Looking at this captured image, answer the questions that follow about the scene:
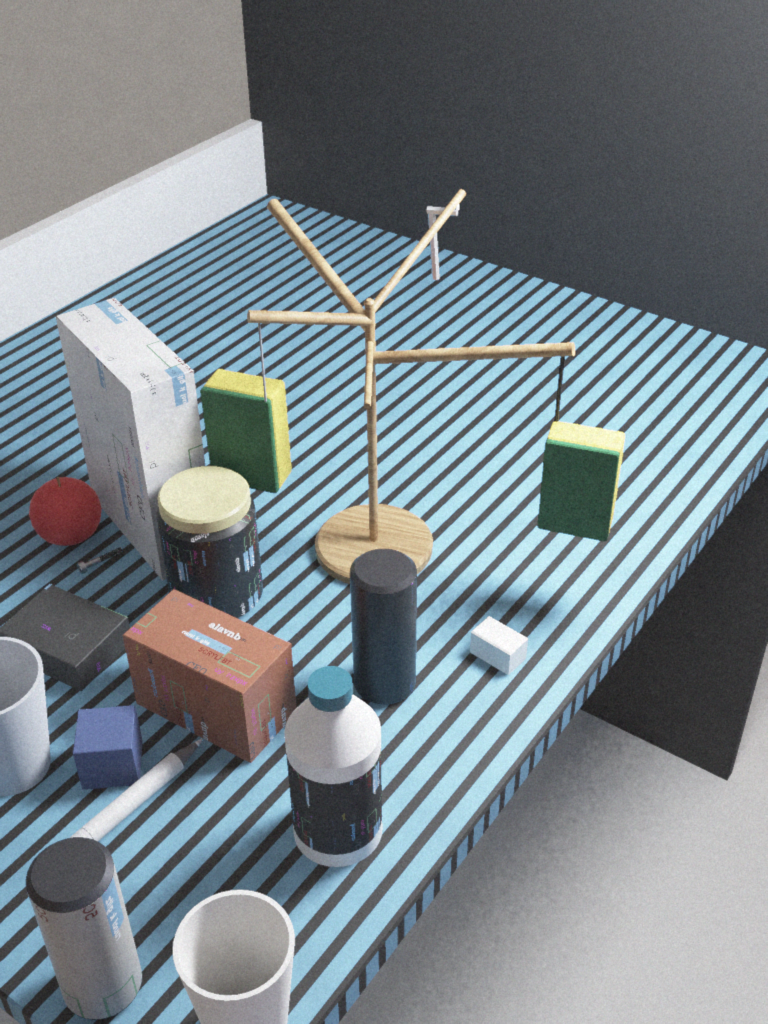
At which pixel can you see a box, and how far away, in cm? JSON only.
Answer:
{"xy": [211, 674], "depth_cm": 92.6}

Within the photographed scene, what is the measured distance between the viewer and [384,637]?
0.955 m

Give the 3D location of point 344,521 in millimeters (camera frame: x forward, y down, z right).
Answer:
(1175, 9, -39)

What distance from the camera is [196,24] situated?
477.2cm

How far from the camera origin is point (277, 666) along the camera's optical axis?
0.945m

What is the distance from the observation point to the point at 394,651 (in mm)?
967

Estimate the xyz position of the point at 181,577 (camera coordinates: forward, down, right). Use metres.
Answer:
(1.052, 0.057, -0.177)

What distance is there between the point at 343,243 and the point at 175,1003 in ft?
3.637

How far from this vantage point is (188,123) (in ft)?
13.043

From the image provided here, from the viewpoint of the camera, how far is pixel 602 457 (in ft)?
3.192

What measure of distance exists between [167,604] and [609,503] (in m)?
0.374

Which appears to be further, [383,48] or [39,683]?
[383,48]

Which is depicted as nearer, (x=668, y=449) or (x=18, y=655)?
(x=18, y=655)

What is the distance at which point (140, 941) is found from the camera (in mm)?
843

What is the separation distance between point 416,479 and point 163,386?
0.329 meters

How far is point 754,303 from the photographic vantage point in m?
1.416

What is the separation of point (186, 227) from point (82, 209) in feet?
0.647

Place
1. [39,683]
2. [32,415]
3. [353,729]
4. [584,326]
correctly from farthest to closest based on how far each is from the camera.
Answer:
[584,326], [32,415], [39,683], [353,729]

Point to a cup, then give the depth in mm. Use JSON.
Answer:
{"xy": [236, 959], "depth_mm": 787}
